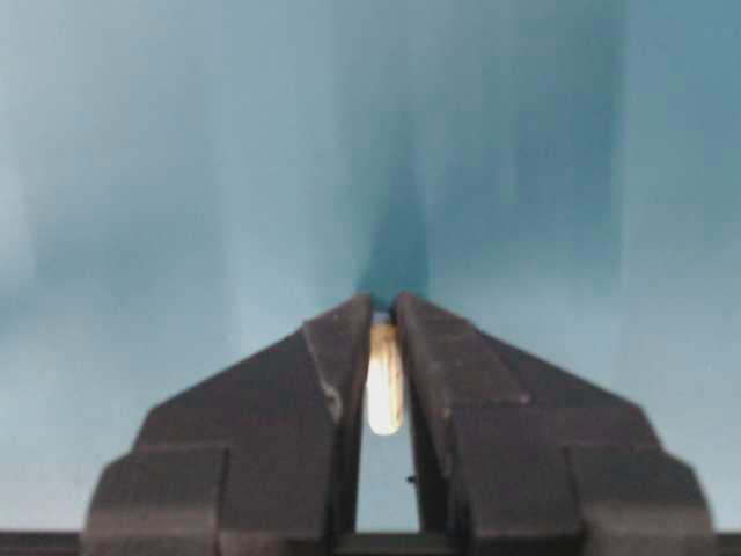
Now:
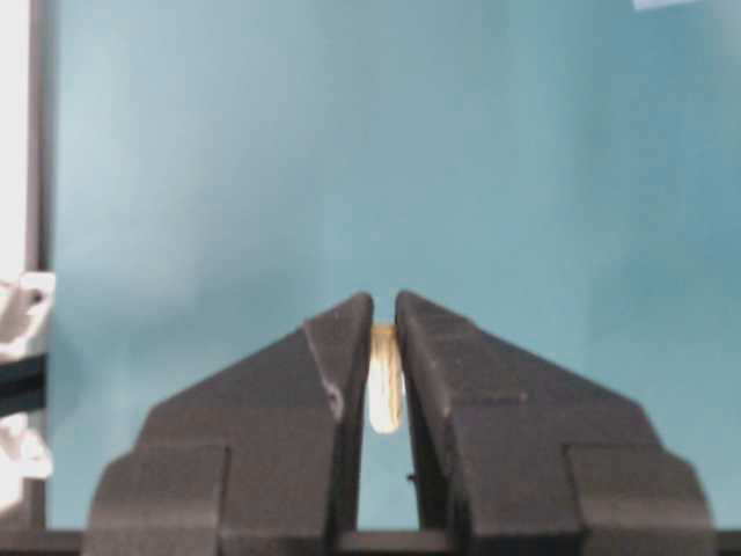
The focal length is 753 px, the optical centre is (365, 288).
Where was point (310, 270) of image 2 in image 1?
[194, 203]
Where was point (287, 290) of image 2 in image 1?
[160, 236]
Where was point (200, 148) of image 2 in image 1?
out of view
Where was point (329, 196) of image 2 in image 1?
[209, 78]
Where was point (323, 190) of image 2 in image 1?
[198, 69]
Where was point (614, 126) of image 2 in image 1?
out of view
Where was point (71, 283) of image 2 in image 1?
out of view
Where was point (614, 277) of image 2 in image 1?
[672, 186]
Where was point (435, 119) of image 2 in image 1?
out of view
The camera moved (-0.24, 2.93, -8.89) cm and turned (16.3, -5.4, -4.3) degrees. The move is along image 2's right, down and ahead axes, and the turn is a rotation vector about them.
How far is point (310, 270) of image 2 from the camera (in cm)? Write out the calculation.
In image 1: (194, 203)
Lens distortion: small
Without the rotation = (194, 203) rotated by (-16.3, 5.4, 4.3) degrees = (266, 409)
Shift in y = 409 - 270 = 139 px
Pixels from centre = 409 - 288 = 121 px
Depth = (focal length * move down - pixels from centre * move ahead) / shift = (753 * 2.93 - 121 * (-8.89)) / 139 = (2206.29 - (-1075.69)) / 139 = 3281.98 / 139 = 23.6 cm
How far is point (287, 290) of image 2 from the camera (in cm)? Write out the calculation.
In image 1: (160, 236)
Lens distortion: small
Without the rotation = (160, 236) rotated by (-16.3, 5.4, 4.3) degrees = (228, 439)
Shift in y = 439 - 290 = 149 px
Pixels from centre = 439 - 288 = 151 px
Depth = (focal length * move down - pixels from centre * move ahead) / shift = (753 * 2.93 - 151 * (-8.89)) / 149 = (2206.29 - (-1342.39)) / 149 = 3548.68 / 149 = 23.8 cm
